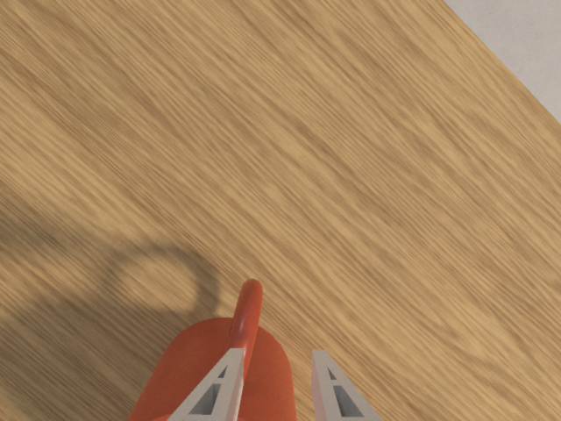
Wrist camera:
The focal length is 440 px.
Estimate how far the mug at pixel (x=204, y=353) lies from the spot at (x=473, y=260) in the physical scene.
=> Just about 6.1 inches.
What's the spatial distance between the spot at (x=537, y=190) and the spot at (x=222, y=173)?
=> Approximately 6.9 inches.
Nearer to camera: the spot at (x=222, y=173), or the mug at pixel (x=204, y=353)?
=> Closer: the mug at pixel (x=204, y=353)
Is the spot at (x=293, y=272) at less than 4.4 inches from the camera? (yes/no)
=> no
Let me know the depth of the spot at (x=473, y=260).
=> 9.7 inches, roughly.
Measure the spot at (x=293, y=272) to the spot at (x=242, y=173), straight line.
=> Somewhere around 2.4 inches.
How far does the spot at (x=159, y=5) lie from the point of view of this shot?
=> Somewhere near 8.9 inches.
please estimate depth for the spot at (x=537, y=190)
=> About 9.6 inches from the camera.
